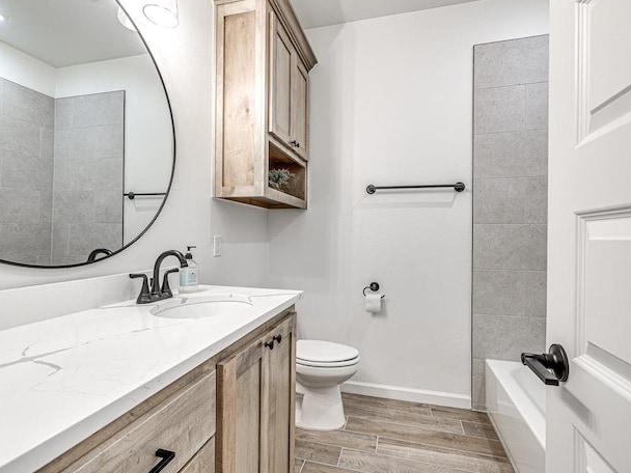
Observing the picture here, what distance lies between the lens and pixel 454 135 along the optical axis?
91.2 inches

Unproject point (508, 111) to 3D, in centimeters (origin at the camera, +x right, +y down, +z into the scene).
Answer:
(121, -79, 221)

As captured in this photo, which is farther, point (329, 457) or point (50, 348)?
point (329, 457)

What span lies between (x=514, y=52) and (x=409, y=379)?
223cm

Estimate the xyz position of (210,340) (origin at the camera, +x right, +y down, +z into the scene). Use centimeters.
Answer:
(-23, 23, 77)

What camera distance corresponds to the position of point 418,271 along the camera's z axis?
7.77 ft

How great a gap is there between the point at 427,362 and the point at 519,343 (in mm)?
578

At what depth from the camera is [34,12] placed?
0.99m

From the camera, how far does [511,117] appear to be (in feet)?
7.22

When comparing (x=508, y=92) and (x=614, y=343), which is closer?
(x=614, y=343)

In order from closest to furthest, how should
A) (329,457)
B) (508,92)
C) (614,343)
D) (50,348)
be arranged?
(614,343) < (50,348) < (329,457) < (508,92)

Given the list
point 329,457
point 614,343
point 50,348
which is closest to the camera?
point 614,343

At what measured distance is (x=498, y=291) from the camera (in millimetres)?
2216

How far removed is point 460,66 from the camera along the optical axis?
233cm

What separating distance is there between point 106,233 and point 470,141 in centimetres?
214

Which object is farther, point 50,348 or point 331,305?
point 331,305

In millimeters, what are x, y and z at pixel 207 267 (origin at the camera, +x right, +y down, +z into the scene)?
(-563, 159, 1794)

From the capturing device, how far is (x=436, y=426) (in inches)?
79.9

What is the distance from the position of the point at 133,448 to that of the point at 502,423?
1.92m

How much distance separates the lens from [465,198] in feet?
7.53

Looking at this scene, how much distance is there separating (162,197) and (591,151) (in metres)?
1.41

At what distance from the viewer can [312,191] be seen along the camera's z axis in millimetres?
2573

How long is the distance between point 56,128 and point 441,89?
7.19 feet
